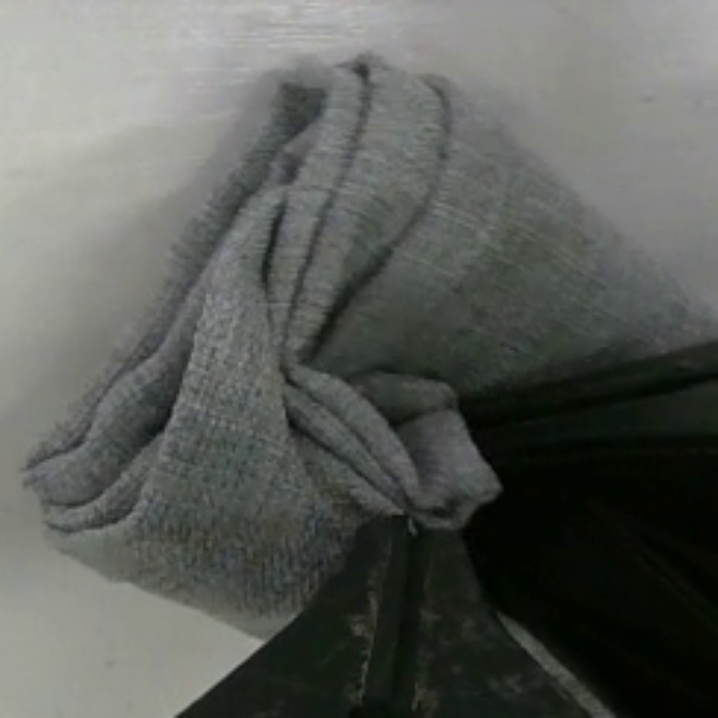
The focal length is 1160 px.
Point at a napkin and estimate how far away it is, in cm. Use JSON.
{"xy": [304, 363], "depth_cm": 15.0}
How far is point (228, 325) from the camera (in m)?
0.140
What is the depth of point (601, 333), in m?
0.172
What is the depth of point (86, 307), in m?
0.156
